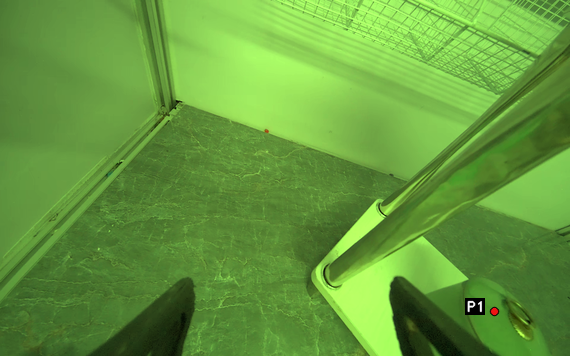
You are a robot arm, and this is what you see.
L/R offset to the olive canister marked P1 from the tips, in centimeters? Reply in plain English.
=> Roughly 19.1 cm to the right.
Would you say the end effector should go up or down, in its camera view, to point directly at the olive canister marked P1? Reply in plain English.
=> Move the hand down.
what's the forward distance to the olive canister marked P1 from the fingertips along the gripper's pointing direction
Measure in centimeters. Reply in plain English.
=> Approximately 4.8 cm.
